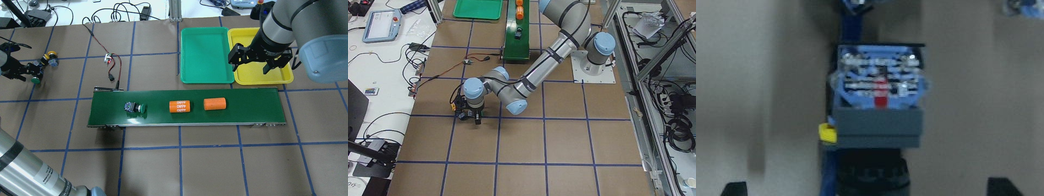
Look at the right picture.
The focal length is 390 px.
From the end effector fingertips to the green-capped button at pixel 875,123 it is 0.035 metres.
